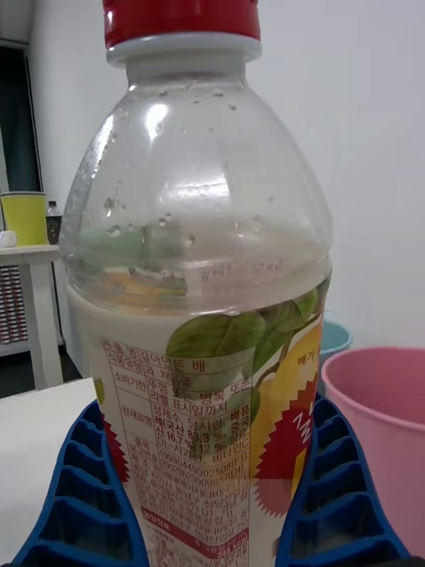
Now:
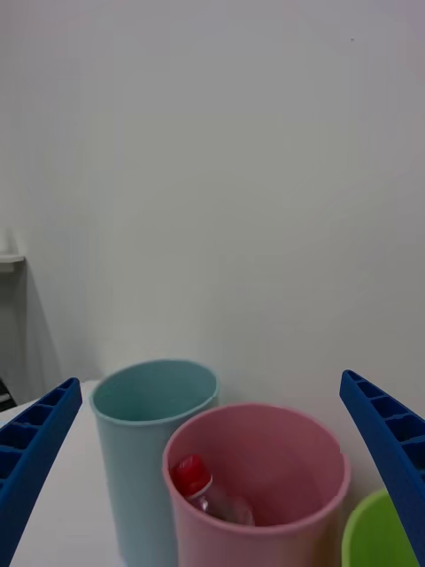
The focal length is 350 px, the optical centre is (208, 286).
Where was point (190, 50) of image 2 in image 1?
[325, 7]
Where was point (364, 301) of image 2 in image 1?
out of view
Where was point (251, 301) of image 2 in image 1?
[379, 255]
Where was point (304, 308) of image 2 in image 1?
out of view
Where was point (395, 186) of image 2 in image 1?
out of view
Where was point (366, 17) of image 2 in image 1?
out of view
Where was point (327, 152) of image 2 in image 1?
out of view
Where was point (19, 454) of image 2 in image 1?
on the gripper
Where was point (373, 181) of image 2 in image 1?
out of view
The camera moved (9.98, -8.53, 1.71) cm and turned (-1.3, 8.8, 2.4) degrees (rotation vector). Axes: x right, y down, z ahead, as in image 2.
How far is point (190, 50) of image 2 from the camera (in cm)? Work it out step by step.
Same point in image 1: (325, 7)
Lens distortion: too large to triangulate
Estimated depth ≈ 49.0 cm
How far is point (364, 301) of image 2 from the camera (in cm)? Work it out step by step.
Same point in image 1: out of view, so can't triangulate
Estimated depth ≈ 38.2 cm
